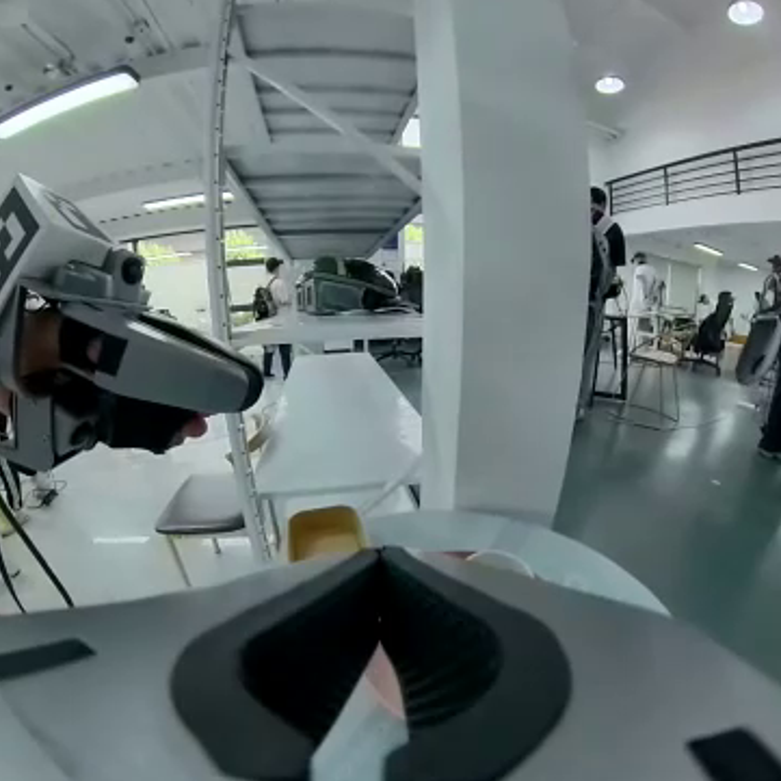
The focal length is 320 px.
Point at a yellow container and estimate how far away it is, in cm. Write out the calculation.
Position in the image: (325, 531)
Endpoints: (284, 538), (362, 528)
Apparent size = sqrt((362 - 284)^2 + (538 - 528)^2) = 79 px
Physical size: about 12.8 cm
Depth = focal length * physical size / apparent size = 320 * 12.8 / 79 = 51.8 cm
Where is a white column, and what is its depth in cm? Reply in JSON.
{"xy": [496, 191], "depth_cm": 45.0}
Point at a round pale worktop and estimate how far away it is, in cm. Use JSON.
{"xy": [570, 552], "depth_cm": 43.9}
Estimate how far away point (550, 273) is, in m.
0.497
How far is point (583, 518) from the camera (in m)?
1.274
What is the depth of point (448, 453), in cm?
58.6
